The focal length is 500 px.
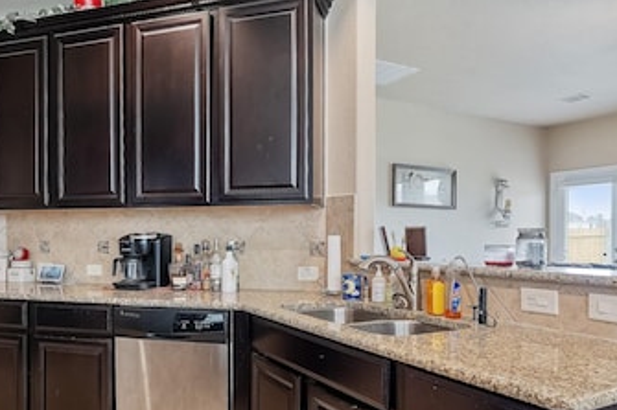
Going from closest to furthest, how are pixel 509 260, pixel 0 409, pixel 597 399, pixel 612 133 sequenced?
pixel 597 399 → pixel 509 260 → pixel 0 409 → pixel 612 133

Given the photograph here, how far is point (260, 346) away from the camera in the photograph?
2.28 metres

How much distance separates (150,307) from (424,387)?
1.55 metres

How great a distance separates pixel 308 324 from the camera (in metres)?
1.91

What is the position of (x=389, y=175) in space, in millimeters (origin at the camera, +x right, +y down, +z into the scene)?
(903, -323, 5904)

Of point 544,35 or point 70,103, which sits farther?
point 544,35

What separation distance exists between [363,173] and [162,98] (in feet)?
3.97

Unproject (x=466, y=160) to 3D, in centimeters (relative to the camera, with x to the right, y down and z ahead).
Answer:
(199, -54, 666)

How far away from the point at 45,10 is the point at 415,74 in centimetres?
332

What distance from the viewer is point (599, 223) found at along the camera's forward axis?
693 cm

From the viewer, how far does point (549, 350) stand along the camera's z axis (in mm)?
1569

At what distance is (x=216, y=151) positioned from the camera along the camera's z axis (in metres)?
2.77

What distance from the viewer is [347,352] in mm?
1707

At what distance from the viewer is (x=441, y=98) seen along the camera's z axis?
235 inches

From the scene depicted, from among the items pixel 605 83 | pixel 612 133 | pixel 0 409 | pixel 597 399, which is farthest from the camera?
pixel 612 133

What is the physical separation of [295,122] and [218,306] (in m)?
1.02

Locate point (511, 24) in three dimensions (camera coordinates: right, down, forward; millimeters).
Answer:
(1490, -1334, 3979)

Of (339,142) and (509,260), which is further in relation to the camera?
(339,142)

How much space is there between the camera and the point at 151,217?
322 cm

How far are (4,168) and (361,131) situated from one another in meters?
2.25

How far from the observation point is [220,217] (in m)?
3.12

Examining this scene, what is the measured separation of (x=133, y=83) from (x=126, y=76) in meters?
0.07
